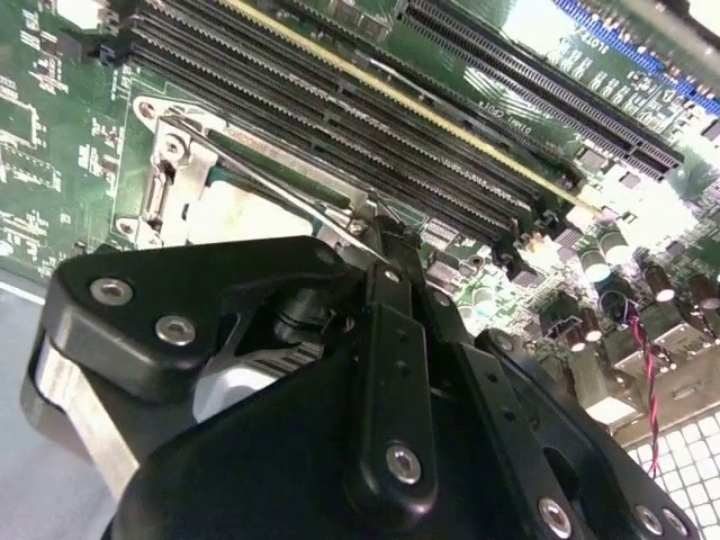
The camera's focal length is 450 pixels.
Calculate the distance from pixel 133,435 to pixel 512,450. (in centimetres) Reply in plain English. I'd say 5.9 cm.
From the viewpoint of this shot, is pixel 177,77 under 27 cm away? Yep.
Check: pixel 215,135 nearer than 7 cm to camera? Nope.
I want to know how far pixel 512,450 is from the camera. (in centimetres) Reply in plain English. Depth: 7.3 cm.
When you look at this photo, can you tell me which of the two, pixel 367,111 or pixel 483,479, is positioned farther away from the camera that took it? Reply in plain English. Pixel 367,111 is the more distant one.
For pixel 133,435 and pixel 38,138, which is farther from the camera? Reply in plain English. Pixel 38,138 is the more distant one.
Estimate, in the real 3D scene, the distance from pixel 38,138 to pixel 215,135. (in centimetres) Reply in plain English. The distance is about 7.0 cm.
